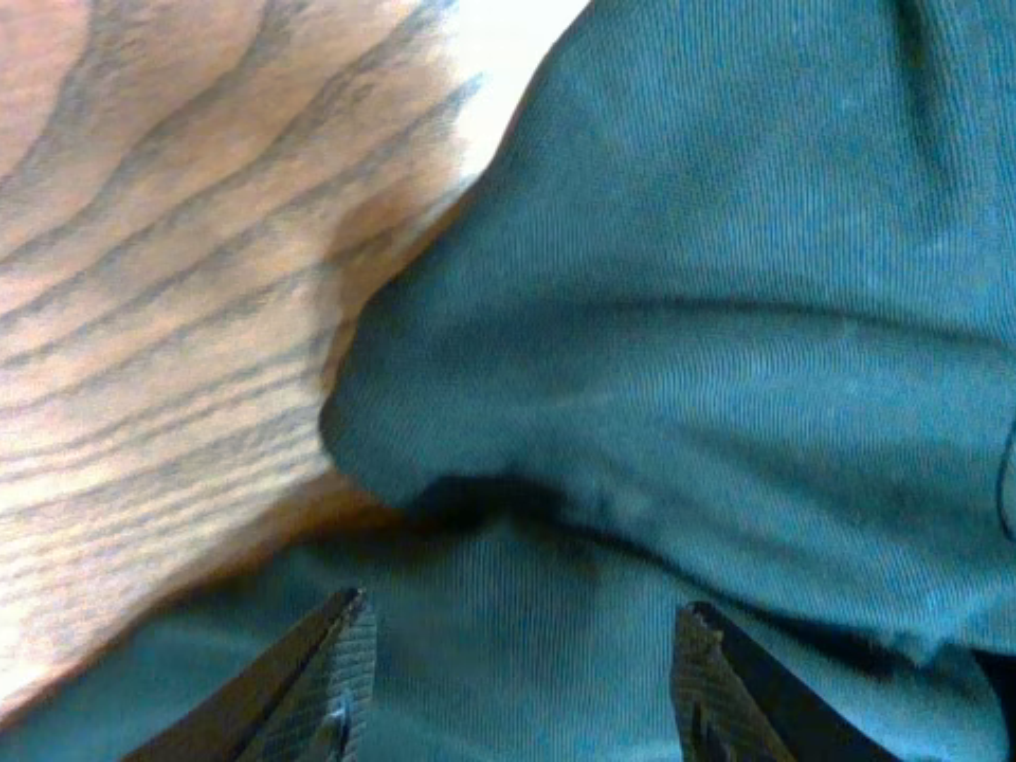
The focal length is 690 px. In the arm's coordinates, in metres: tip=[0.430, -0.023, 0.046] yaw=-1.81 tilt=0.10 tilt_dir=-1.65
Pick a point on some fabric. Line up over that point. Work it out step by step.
Fabric: pixel (792, 318)
Going straight down, the gripper lands at: (505, 467)
Error right in the picture ≈ 0.053 m
Error up in the picture ≈ 0.027 m
Picture right, in the arm's axes = (cos(yaw), sin(yaw)) = (cos(-1.81), sin(-1.81)) = (-0.237, -0.972)
Picture up, in the arm's axes = (-sin(yaw), cos(yaw)) = (0.972, -0.237)
Move = error right × picture right + error up × picture up = 0.053 × (-0.237, -0.972) + 0.027 × (0.972, -0.237) = (0.014, -0.058) m
Target = tip + move = (0.430, -0.023) + (0.014, -0.058) = (0.444, -0.081) m
Distance to move = √(0.014² + (-0.058)²) = 0.060 m
Lined up already (within 0.02 m)? 0.060 ≥ 0.02, so no
